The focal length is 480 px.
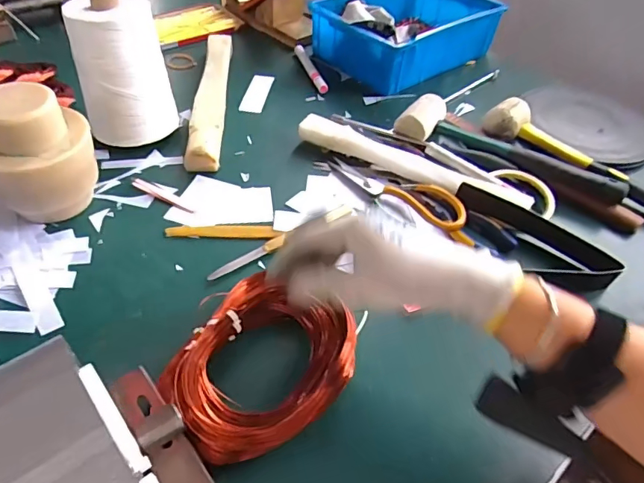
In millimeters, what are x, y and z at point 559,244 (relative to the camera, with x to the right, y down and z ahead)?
(263, 3, 537)

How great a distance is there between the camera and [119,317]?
44.1 cm

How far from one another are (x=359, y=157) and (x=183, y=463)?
0.42m

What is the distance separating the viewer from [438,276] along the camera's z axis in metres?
0.31

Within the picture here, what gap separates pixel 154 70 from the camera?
0.59 meters

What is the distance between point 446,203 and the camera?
1.838 ft

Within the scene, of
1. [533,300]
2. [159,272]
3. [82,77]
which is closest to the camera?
[533,300]

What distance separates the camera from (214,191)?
56.5cm

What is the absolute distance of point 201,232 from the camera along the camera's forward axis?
0.51 metres

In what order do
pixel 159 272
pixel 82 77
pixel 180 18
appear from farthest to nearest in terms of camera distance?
1. pixel 180 18
2. pixel 82 77
3. pixel 159 272

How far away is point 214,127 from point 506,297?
44.3 centimetres

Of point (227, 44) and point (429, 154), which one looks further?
point (227, 44)

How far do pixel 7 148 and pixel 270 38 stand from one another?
1.836ft

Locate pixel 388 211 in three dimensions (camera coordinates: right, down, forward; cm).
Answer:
(7.8, -3.6, 56.4)

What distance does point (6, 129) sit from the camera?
43.9cm

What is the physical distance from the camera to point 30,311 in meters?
0.43

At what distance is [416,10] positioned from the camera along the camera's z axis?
96.0 cm

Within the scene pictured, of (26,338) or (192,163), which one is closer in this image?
(26,338)

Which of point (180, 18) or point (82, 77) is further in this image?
point (180, 18)

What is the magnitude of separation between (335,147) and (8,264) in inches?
15.54

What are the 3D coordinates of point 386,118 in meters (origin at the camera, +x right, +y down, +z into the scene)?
(0.096, -0.184, 0.711)

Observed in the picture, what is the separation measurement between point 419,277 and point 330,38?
597 mm

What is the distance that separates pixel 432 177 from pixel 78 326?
0.42 metres
